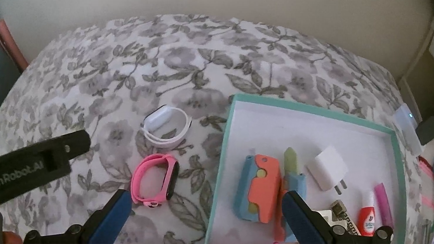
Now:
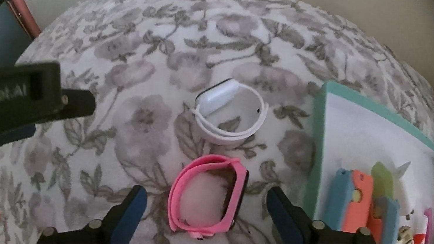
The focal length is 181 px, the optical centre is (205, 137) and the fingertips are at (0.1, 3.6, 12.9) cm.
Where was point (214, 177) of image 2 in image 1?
[158, 168]
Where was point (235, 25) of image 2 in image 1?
[178, 59]
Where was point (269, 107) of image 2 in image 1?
[194, 120]
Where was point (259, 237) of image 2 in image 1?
[190, 206]
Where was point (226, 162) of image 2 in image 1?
[163, 157]
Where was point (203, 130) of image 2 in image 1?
[149, 140]
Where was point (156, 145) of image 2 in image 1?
[124, 152]
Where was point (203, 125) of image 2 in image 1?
[149, 137]
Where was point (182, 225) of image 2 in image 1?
[140, 199]
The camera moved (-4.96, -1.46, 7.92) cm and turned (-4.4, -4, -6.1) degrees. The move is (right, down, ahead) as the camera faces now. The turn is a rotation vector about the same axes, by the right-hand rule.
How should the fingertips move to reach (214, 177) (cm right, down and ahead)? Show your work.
In image 1: (158, 168)
Lens distortion: small
Without the rotation = (158, 168) rotated by (4.4, 4, 6.1) degrees = (169, 149)
Shift in x = 169 − 214 = -45 px
Pixels from centre = 169 − 205 = -36 px
Depth = (focal length × move right − pixels from centre × move ahead) / shift = (181 × (-4.96) − (-36) × 7.92) / (-45) = (-897.76 − (-285.12)) / (-45) = -612.64 / (-45) = 13.6 cm
Right of the camera = (x − centre x) × depth / focal length = (214 − 205) × 13.6 / 181 = 0.7 cm
Down from the camera = (y − centre y) × depth / focal length = (177 − 137) × 13.6 / 181 = 3.0 cm
Offset = (right, down, depth) − fingertips = (0.7, 3.0, 13.6) − (0.1, 3.6, 12.9) = (0.6, -0.6, 0.7) cm
Is that point where the fingertips would close? maybe
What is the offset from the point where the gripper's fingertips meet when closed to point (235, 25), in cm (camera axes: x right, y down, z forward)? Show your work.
In image 1: (178, 59)
Lens distortion: too large to triangulate
Estimated depth ≈ 20.0 cm
Right of the camera ≈ 4.0 cm
Down from the camera ≈ -14.7 cm
Offset = (right, down, depth) − fingertips = (4.0, -14.7, 20.0) − (0.1, 3.6, 12.9) = (3.9, -18.3, 7.1) cm
Is that point where the fingertips would close? no
